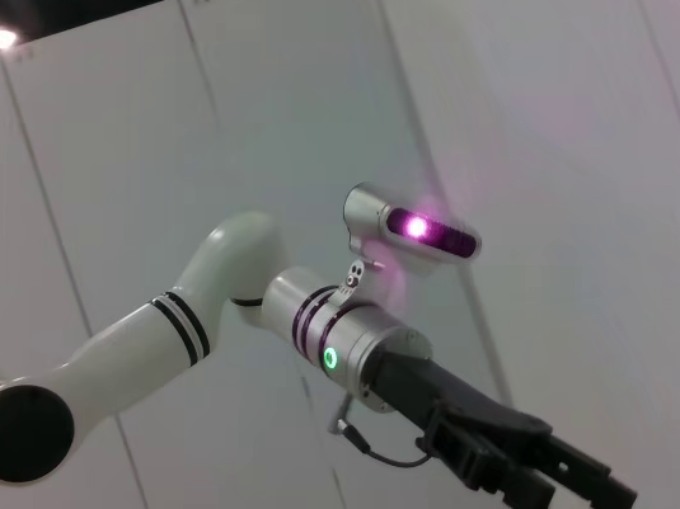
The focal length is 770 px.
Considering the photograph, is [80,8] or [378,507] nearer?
[378,507]

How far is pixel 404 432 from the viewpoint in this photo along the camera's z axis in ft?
4.790

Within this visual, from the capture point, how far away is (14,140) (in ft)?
4.753

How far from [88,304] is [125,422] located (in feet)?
0.759

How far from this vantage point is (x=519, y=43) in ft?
3.185

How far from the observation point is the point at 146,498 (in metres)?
1.452

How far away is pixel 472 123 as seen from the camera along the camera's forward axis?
1.197 metres

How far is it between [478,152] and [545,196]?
207 mm

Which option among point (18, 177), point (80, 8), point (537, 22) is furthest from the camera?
point (80, 8)

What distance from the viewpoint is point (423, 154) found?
1.466 metres

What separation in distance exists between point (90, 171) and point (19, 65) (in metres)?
0.235

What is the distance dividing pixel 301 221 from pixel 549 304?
1.735ft

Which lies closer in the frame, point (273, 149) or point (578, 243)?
point (578, 243)

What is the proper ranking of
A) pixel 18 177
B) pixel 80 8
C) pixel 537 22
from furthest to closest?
pixel 80 8
pixel 18 177
pixel 537 22

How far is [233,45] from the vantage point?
1468 millimetres

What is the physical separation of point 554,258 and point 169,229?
734 mm

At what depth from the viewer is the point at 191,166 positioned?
1.459 meters

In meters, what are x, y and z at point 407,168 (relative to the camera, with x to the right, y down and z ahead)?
(0.128, -0.165, 1.464)

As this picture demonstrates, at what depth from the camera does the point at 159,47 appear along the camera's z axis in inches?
57.65

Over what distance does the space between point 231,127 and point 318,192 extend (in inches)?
7.99

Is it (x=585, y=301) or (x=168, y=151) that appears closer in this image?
(x=585, y=301)

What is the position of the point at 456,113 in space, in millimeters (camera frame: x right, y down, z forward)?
(189, -228, 1243)

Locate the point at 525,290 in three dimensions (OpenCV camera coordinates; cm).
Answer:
(28.9, 5.5, 119.1)
